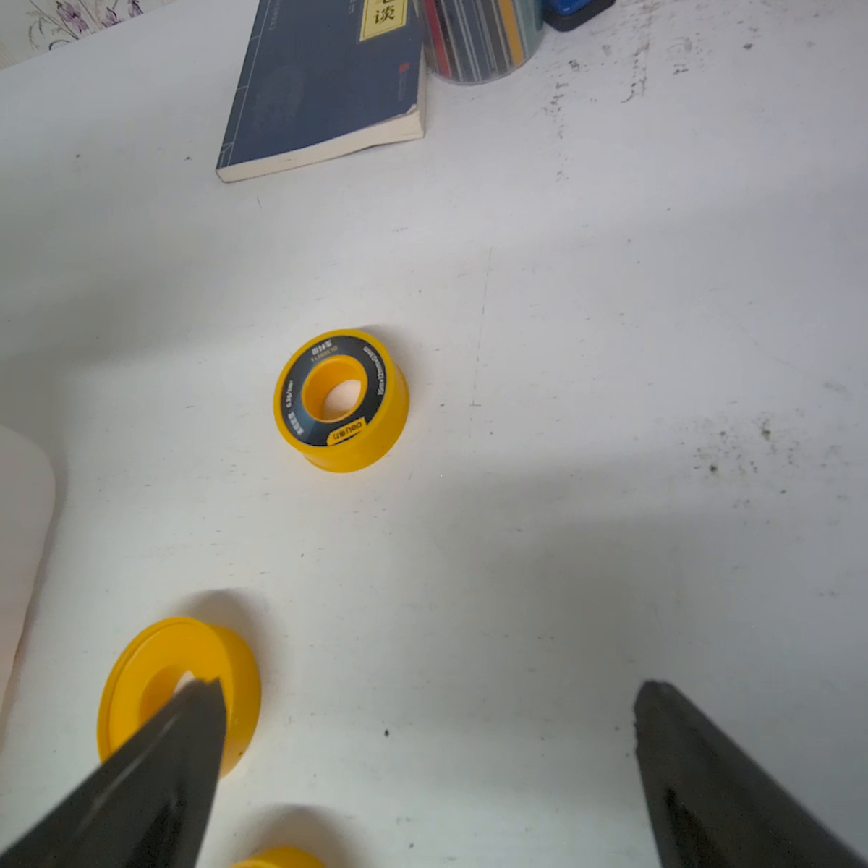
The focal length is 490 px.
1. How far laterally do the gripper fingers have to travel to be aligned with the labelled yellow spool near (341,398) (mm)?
35 mm to the left
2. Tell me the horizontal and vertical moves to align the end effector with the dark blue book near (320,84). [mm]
62 mm to the left and 132 mm up
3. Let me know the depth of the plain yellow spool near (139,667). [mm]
roughly 183 mm
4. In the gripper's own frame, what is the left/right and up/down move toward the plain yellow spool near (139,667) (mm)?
106 mm to the left and 68 mm down
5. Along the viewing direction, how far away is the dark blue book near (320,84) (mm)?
roughly 296 mm
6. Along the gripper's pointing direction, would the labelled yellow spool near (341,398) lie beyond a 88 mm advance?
yes
